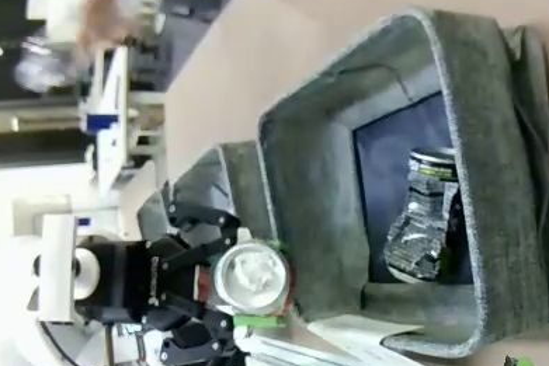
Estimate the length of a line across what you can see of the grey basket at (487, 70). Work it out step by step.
True size ≈ 22.2 cm
Edges: (394, 17), (427, 354)
Size in the image = √((427 - 394)² + (354 - 17)²) = 339 px
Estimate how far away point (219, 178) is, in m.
0.83
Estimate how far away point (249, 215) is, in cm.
63.1
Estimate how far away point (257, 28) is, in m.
0.74
